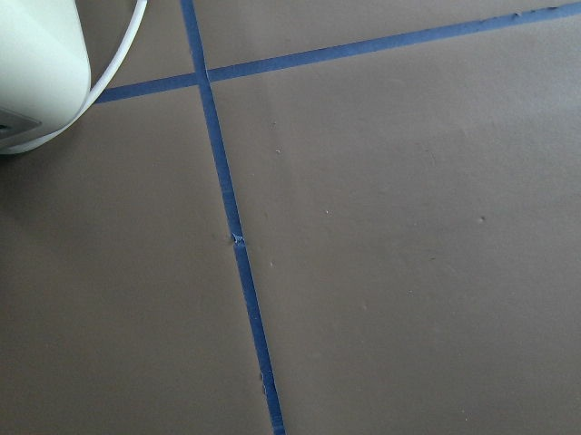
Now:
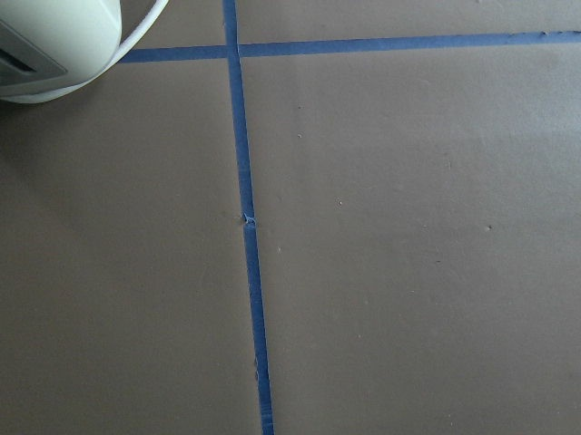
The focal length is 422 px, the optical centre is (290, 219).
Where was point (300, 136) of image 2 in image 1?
[278, 151]
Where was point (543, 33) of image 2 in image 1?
[515, 15]
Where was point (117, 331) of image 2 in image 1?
[125, 360]
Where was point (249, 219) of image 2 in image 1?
[238, 238]
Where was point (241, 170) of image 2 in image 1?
[225, 192]
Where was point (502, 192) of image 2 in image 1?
[491, 181]
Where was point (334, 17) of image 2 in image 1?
[298, 30]
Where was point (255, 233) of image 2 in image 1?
[246, 251]
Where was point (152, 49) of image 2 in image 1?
[124, 86]
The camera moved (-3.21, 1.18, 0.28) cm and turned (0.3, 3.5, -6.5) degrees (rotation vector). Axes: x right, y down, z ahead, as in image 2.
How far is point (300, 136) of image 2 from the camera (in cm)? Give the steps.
Same point in image 1: (278, 151)
Lens distortion: small
Without the rotation = (278, 151) rotated by (-0.3, -3.5, 6.5) degrees = (260, 151)
Parallax in x = 260 − 300 = -40 px
Pixels from centre = 260 − 290 = -30 px
Depth = (focal length × move right − pixels from centre × move ahead) / parallax = (422 × (-3.21) − (-30) × 0.28) / (-40) = (-1354.62 − (-8.4)) / (-40) = -1346.22 / (-40) = 33.7 cm
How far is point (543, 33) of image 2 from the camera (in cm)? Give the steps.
Same point in image 1: (515, 15)
Lens distortion: small
Without the rotation = (515, 15) rotated by (-0.3, -3.5, 6.5) degrees = (503, 48)
Parallax in x = 503 − 543 = -40 px
Pixels from centre = 503 − 290 = 213 px
Depth = (focal length × move right − pixels from centre × move ahead) / parallax = (422 × (-3.21) − 213 × 0.28) / (-40) = (-1354.62 − 59.64) / (-40) = -1414.26 / (-40) = 35.4 cm
